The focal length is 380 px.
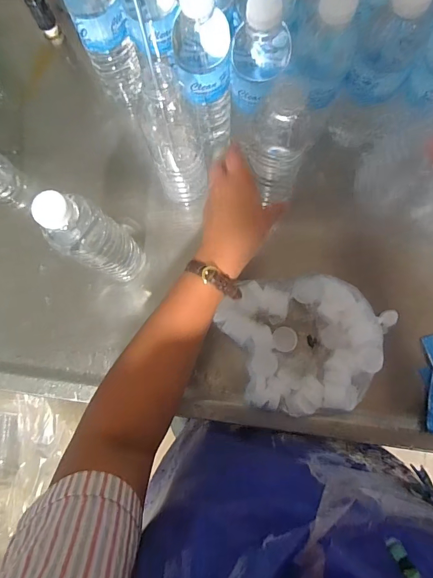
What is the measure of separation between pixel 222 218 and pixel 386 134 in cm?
22.5

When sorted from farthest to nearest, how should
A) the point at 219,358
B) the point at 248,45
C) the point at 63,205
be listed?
the point at 219,358 → the point at 248,45 → the point at 63,205

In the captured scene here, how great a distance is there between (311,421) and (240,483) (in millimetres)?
193

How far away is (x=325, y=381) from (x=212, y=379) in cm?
17.2

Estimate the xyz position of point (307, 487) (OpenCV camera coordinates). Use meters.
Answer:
(0.069, 0.150, 0.283)

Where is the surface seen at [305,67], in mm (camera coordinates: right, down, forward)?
(92, -230, 409)

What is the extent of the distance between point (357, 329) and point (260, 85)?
295mm

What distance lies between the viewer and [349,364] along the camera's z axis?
0.464 metres

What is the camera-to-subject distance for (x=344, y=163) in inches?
20.60

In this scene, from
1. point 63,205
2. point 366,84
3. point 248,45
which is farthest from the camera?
point 366,84

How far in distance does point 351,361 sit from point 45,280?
1.381 feet

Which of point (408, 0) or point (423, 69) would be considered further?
point (423, 69)

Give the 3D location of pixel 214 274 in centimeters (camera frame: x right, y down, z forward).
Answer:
(-0.2, -1.3, 35.7)

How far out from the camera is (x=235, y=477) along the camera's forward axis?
0.318 m

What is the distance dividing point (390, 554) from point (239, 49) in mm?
432

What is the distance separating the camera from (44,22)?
0.559 metres

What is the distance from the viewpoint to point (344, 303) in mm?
471

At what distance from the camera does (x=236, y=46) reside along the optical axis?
380 millimetres

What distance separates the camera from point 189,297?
0.361m

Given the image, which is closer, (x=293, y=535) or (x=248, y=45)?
(x=293, y=535)

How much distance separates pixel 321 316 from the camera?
0.480 meters

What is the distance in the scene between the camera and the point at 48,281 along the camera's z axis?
1.711ft

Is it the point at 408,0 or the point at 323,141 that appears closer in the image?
the point at 408,0
